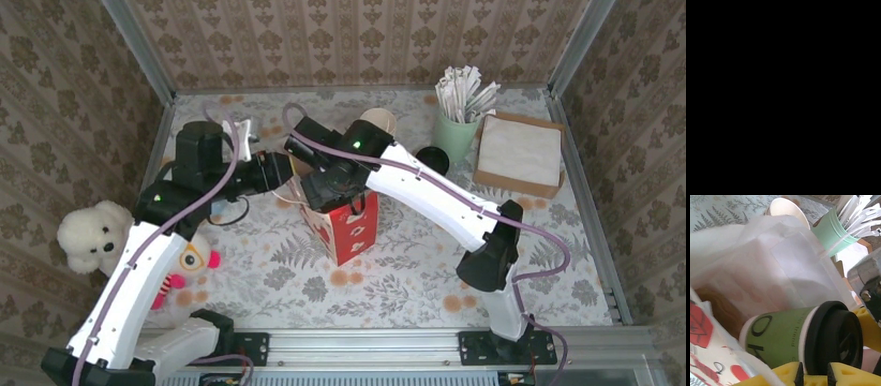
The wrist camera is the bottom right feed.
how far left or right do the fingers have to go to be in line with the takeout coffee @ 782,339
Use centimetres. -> About 2.8 centimetres to the left.
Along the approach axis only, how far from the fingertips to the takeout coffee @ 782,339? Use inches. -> The takeout coffee @ 782,339: 2.6 inches.
